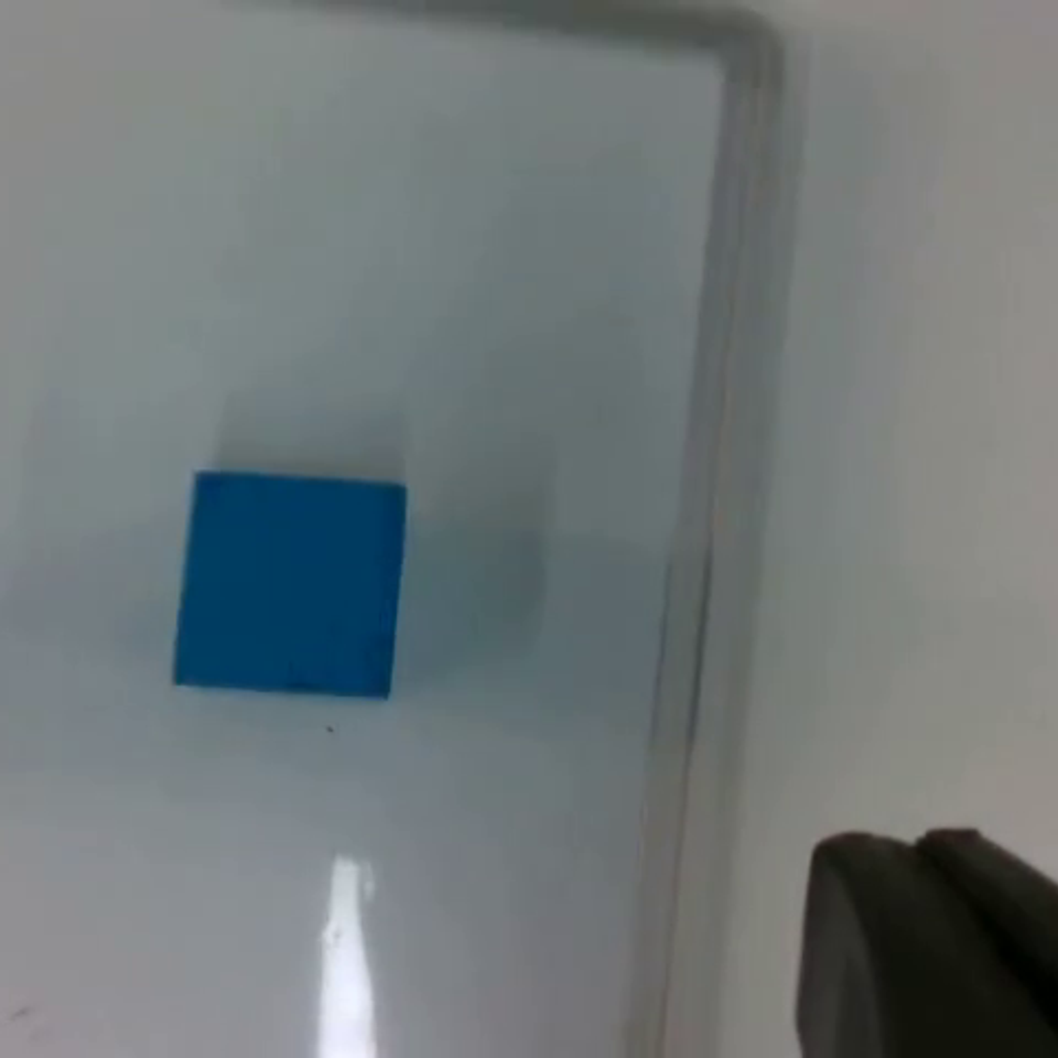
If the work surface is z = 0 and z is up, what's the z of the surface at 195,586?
5.5 cm.
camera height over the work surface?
34.9 cm.
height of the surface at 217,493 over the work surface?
5.5 cm.
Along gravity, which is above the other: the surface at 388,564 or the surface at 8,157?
The surface at 388,564.
